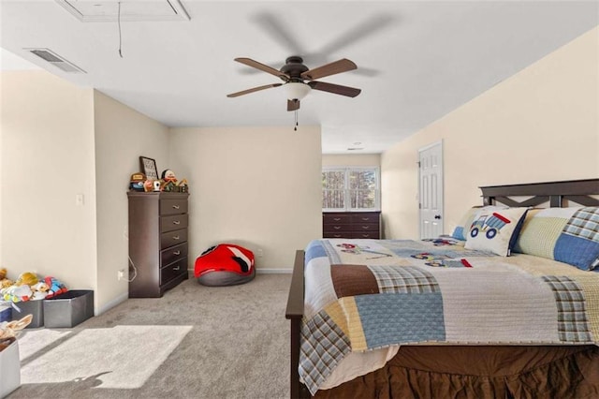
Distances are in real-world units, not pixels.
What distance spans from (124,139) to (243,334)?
261cm

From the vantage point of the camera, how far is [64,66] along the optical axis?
7.85 feet

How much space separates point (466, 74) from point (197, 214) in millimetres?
3885

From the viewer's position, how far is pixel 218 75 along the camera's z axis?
2.56 metres

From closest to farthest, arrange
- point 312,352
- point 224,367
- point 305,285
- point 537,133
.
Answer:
1. point 312,352
2. point 305,285
3. point 224,367
4. point 537,133

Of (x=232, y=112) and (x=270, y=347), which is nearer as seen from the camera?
(x=270, y=347)

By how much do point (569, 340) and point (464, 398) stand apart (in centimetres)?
55

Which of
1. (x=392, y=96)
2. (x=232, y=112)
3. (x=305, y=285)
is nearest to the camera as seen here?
(x=305, y=285)

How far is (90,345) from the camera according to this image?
7.49ft

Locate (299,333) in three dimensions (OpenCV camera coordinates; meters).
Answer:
(0.00, 0.61, 1.29)

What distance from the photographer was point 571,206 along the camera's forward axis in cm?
211

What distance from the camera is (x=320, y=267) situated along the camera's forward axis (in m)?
1.65

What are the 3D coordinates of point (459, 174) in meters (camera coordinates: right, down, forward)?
(1.97, -0.31, 3.51)

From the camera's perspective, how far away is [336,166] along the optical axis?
23.9ft

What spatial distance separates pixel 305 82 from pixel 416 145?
10.6ft

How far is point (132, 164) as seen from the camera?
3.49 metres

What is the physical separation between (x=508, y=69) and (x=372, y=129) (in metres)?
2.28

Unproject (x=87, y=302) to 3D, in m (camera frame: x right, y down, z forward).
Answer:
(-2.06, 1.01, 2.76)

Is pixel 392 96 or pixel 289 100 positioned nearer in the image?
pixel 289 100

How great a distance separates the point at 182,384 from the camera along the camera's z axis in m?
1.79

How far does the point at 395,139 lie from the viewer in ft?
17.7

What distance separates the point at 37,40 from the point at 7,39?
210mm

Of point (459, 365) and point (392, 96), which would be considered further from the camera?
point (392, 96)
